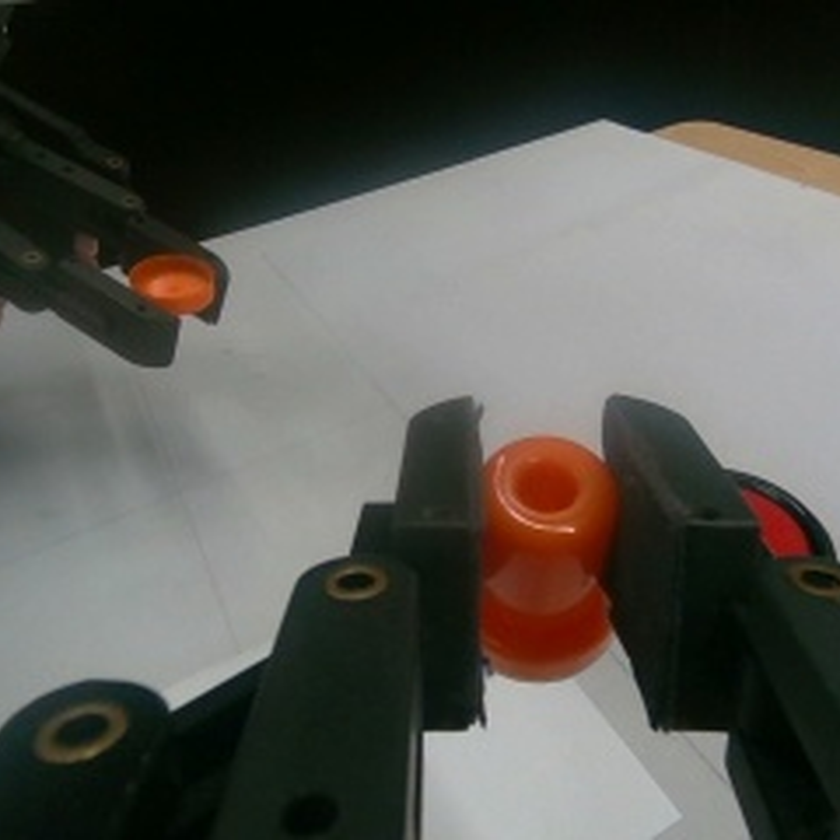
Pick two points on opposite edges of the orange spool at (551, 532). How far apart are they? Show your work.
Real size ≈ 3.0 cm
Opposite edges: (551, 439), (551, 677)
Size in the image = 677 − 439 = 238 px
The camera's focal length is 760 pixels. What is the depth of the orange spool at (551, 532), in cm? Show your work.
Depth = focal length × real size / size in the image = 760 × 3.0 / 238 = 9.6 cm
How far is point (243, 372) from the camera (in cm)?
36.2
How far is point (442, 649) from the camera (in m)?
0.08
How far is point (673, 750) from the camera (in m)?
0.19
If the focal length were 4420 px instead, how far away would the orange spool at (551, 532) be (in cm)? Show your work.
Depth = focal length × real size / size in the image = 4420 × 3.0 / 238 = 55.7 cm
